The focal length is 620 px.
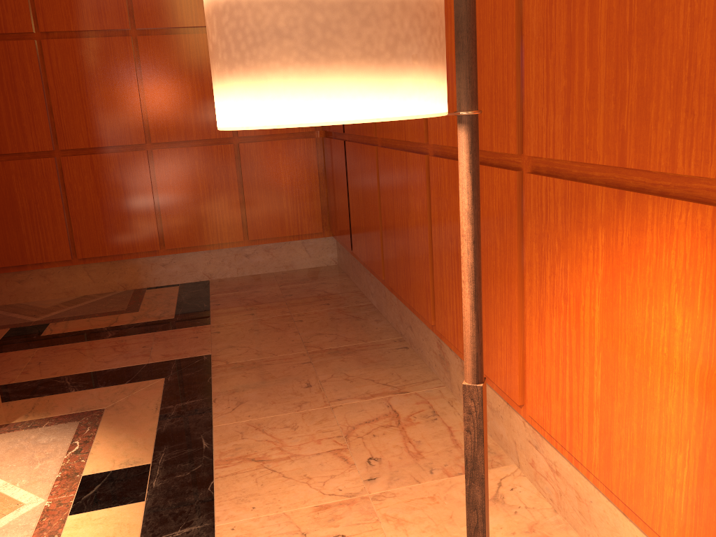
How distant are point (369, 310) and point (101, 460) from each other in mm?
1914

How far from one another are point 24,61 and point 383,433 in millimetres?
3599

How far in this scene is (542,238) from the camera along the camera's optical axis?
5.65 ft

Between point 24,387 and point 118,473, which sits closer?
point 118,473

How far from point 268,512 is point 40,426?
128 cm

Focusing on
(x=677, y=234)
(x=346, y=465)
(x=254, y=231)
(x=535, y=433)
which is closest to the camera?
(x=677, y=234)

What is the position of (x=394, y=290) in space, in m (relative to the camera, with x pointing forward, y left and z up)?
(3.29, -0.19, -0.25)

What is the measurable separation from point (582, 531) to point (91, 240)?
392 centimetres

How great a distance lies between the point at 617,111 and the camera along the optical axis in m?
1.34

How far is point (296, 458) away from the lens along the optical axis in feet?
7.55

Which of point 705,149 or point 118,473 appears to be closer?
point 705,149

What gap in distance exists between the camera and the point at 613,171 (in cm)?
141

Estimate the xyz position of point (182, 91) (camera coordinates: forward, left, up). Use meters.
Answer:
(4.52, 1.28, 1.11)

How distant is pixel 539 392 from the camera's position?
1838 mm

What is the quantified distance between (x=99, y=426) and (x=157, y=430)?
279 millimetres

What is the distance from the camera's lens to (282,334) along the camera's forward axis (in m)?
3.59

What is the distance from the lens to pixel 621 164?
135 cm

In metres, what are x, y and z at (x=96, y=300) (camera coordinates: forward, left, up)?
(4.53, 1.92, -0.41)

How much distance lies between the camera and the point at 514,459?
2.19 meters

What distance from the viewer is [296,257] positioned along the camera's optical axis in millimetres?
5013

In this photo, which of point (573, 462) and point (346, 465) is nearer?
point (573, 462)

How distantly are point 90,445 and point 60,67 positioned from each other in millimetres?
2899

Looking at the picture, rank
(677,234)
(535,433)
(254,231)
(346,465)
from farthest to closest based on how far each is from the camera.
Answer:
(254,231) → (346,465) → (535,433) → (677,234)
